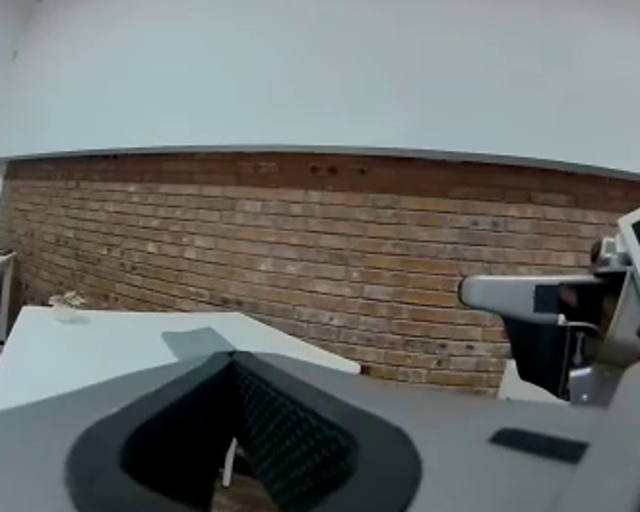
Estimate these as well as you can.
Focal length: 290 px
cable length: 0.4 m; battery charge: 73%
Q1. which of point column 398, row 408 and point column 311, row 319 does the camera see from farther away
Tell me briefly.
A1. The more distant is point column 311, row 319.

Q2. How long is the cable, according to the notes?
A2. 0.4 m

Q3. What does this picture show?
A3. It is a wide-angle view past parts of a grey and black gripper towards a white table in front of a brick wall.

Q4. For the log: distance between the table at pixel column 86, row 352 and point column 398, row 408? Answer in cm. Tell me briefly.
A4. That's roughly 68.8 centimeters.

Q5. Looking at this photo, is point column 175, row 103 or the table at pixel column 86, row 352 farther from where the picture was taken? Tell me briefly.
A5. Point column 175, row 103 sits farther back.

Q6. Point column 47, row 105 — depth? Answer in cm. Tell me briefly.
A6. Close to 114.8 centimeters.

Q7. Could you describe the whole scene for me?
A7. Grey and black parts of a gripper fill the foreground, with more of the mechanism at the right edge. Beyond them is a white tabletop with a small pale item near its far left corner. Behind that is a wall with reddish-brown brick below and a plain white surface above.

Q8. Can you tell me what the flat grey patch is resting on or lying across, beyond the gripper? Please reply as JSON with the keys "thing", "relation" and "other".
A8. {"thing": "flat grey patch", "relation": "on", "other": "white tabletop"}

